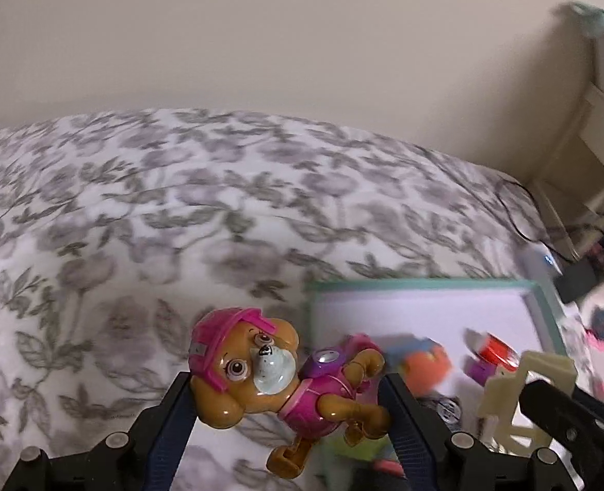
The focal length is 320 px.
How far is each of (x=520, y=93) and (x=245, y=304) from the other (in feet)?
1.954

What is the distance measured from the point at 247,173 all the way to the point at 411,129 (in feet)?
1.048

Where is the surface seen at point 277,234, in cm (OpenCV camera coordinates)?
(-2.4, -1.2, 31.8)

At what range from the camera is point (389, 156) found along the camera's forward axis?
0.455 metres

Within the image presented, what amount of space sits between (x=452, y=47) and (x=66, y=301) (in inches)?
24.43

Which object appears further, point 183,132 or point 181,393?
point 183,132

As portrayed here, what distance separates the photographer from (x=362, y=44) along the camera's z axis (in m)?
0.416

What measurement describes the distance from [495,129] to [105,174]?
0.651 meters

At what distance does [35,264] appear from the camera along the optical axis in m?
0.250

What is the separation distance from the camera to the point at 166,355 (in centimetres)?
22.3

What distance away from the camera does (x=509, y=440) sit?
111 millimetres

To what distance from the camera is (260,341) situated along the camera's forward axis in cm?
9.7

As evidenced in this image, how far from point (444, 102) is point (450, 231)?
26.4cm

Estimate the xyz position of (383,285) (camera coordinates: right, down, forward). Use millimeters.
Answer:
(71, 33, 269)

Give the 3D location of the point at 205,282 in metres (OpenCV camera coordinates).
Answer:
(-0.085, 0.031, 0.271)

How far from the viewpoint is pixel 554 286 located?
0.316 metres

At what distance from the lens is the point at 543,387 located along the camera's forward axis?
0.333ft

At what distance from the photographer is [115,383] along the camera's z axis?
0.652 ft

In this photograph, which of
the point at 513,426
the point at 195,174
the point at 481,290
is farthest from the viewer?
the point at 195,174

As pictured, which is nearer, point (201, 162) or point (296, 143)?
point (201, 162)

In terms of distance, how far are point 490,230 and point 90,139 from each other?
61.1cm

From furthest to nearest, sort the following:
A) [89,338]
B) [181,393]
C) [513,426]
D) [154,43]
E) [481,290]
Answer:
1. [154,43]
2. [481,290]
3. [89,338]
4. [513,426]
5. [181,393]
